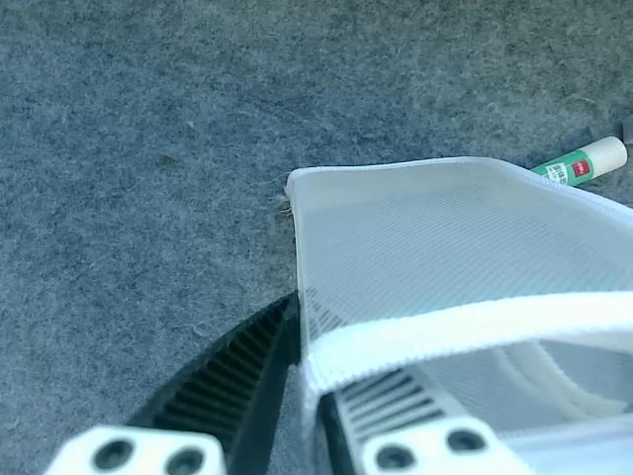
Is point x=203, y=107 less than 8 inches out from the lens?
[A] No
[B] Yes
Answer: A
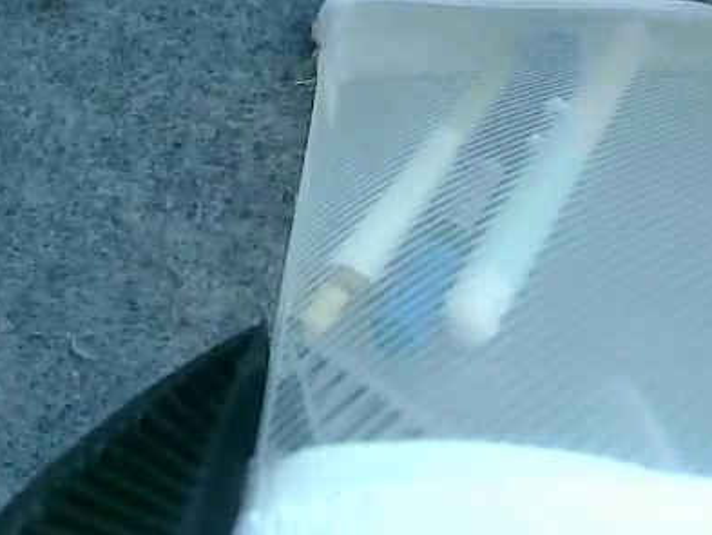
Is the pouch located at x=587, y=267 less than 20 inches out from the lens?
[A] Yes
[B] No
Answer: A
